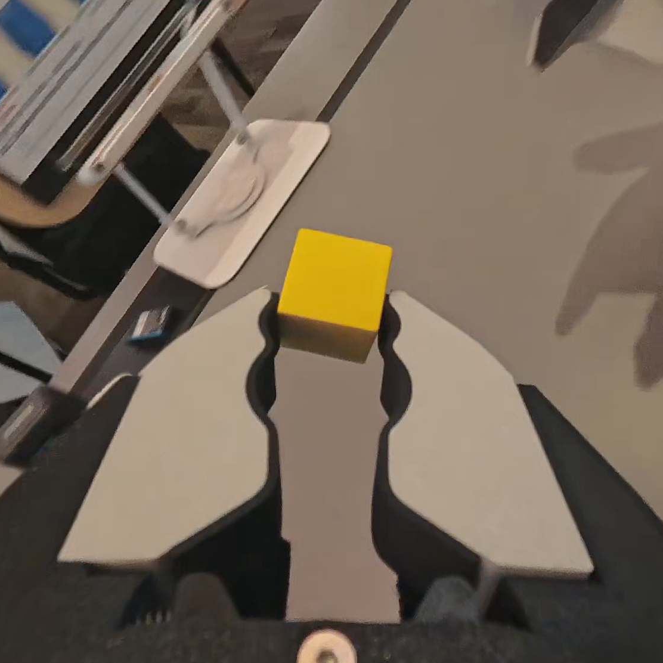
The yellow cube @ (334, 294) sits 119 mm from the camera.
Between the point at (279, 611) and the point at (343, 253), the one more in the foreground is the point at (343, 253).
In this image, the depth of the point at (313, 586) is roughly 309 mm.
Out of the point at (135, 424) and the point at (502, 248), the one further from the camera is the point at (502, 248).
The camera is separated from the point at (359, 97) by 544 mm.
The vector from the point at (384, 452) to the yellow cube @ (334, 294) has a length of 50 mm.
From where the picture was taken, the point at (384, 452) is about 79 mm away.
